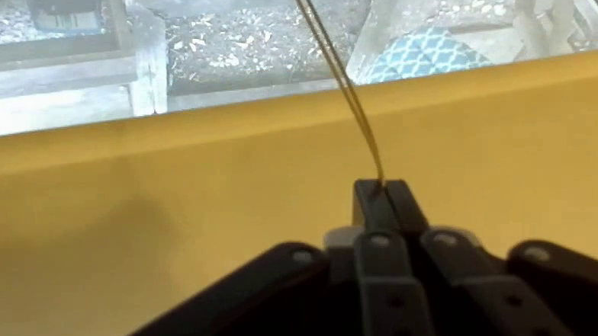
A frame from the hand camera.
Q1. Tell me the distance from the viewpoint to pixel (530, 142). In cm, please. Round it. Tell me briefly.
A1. Relative to the camera, pixel (530, 142) sits at a depth of 35 centimetres.

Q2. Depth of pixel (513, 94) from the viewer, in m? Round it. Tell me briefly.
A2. In this image, the depth of pixel (513, 94) is roughly 0.36 metres.

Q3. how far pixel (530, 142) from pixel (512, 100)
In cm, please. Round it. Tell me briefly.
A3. Measured in 3D, the distance from pixel (530, 142) to pixel (512, 100) is 3 centimetres.

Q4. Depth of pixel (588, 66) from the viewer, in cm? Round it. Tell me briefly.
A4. The camera sees pixel (588, 66) at a depth of 38 centimetres.

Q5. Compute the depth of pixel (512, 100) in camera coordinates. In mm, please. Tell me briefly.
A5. Along the camera's viewing axis, pixel (512, 100) is 358 millimetres out.

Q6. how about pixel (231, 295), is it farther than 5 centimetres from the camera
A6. yep

